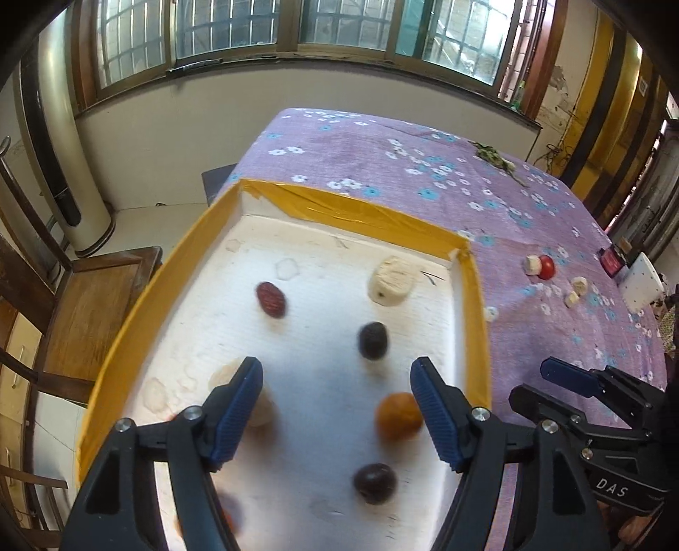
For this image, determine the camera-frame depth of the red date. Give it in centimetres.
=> 18.1 cm
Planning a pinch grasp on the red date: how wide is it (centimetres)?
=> 1.9 cm
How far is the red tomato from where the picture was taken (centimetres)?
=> 24.4 cm
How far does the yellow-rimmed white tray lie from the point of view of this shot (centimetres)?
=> 22.6 cm
